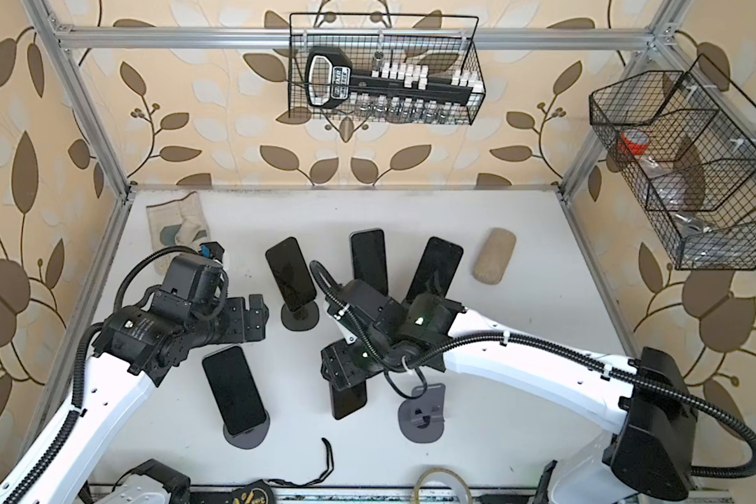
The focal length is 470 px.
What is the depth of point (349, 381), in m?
0.675
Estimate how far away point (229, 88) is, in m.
1.034
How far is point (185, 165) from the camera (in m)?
1.210
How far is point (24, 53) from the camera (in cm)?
88.2
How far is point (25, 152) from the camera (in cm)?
88.3
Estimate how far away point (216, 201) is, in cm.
122.1
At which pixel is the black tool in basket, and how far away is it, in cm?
(330, 80), 85.6 cm
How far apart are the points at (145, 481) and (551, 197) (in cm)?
111.5
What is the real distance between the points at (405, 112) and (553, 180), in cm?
58.7
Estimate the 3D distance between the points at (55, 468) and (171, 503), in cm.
28.0
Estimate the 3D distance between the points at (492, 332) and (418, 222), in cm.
68.9
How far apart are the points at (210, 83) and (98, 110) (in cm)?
28.4
